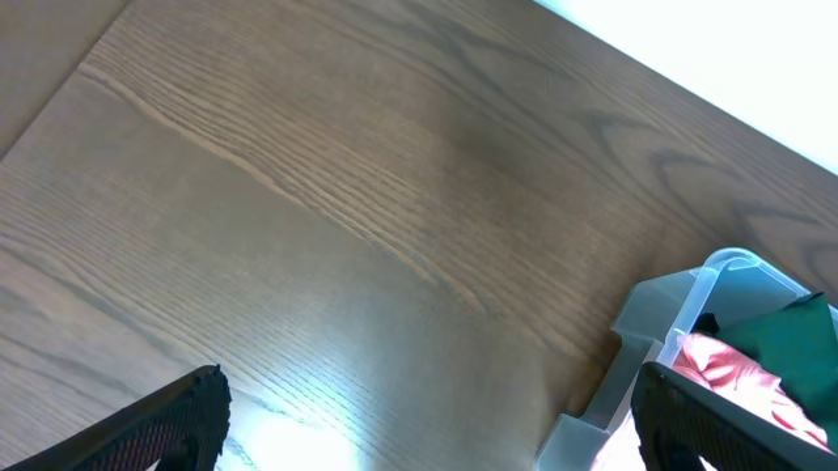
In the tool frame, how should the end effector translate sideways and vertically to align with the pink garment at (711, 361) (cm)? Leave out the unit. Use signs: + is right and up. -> (23.5, -16.7)
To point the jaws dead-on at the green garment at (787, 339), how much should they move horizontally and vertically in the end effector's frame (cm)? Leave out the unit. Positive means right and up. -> (28.6, -14.4)
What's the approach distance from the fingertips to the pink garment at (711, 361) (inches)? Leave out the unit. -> 7.4
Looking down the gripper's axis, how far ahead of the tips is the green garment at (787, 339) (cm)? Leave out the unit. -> 18.8
